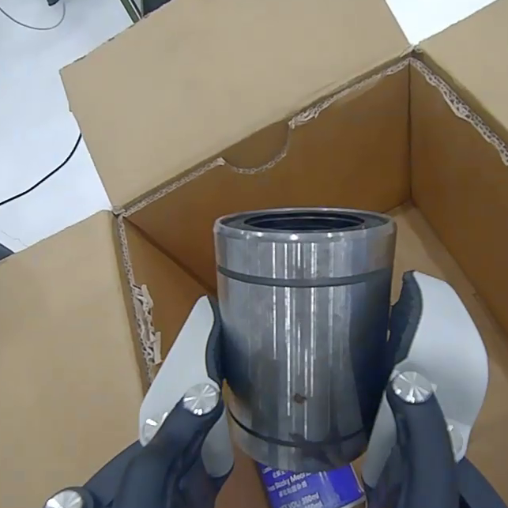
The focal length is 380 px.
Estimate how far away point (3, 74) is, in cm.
194.6
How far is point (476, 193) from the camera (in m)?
0.236
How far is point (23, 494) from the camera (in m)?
0.193
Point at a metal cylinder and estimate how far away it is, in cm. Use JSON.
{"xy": [306, 262], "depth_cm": 9.2}
